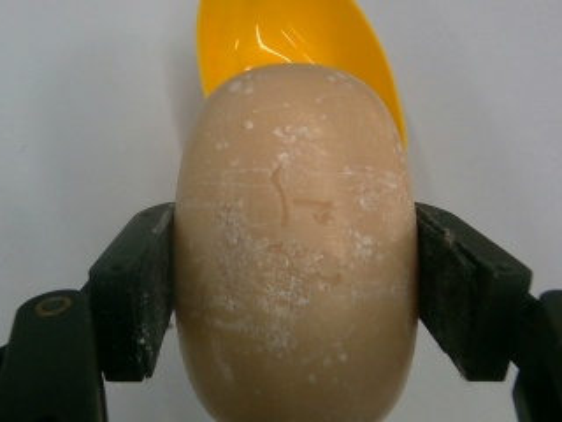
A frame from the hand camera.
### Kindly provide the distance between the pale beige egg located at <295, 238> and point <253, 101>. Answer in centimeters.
~3.1cm.

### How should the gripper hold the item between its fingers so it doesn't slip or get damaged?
Firmly but gently, on both sides.

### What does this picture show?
A black two-fingered gripper holds a smooth beige, egg-like object with whitish scuffs, in front of a shiny yellow-orange curved item on a pale surface.

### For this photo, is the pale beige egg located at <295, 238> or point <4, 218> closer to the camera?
The pale beige egg located at <295, 238>.

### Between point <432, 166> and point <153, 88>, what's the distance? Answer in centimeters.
~15.2cm.

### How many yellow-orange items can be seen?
There is one yellow-orange item.

